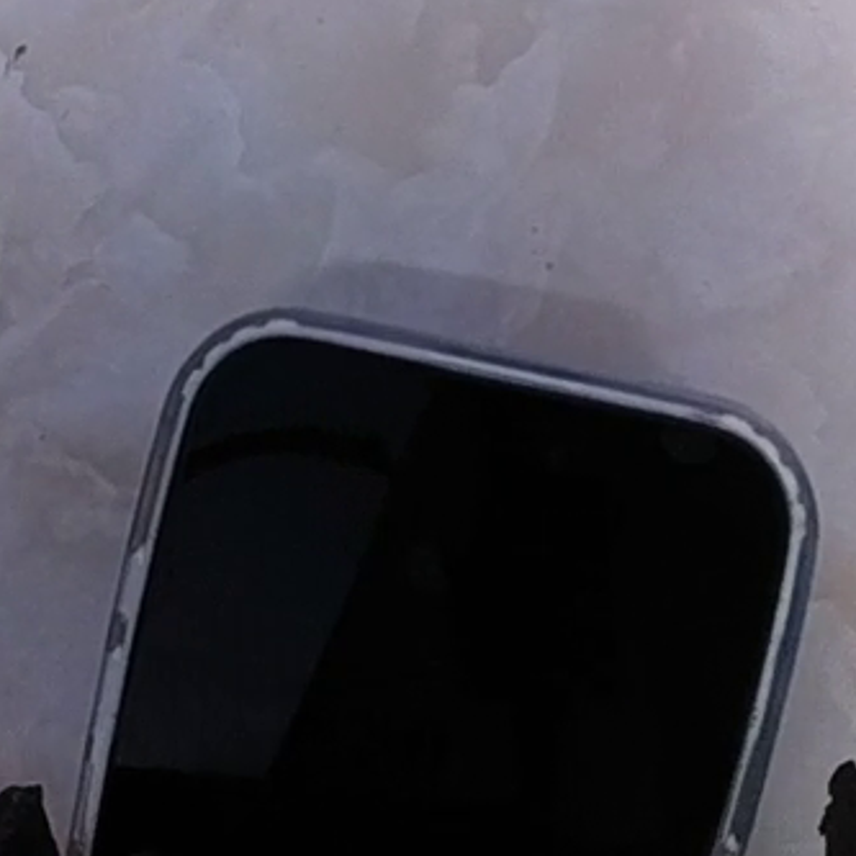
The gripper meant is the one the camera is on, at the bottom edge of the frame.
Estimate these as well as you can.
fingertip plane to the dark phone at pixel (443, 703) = 1.2 cm
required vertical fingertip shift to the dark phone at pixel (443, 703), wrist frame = Up 1.1 cm
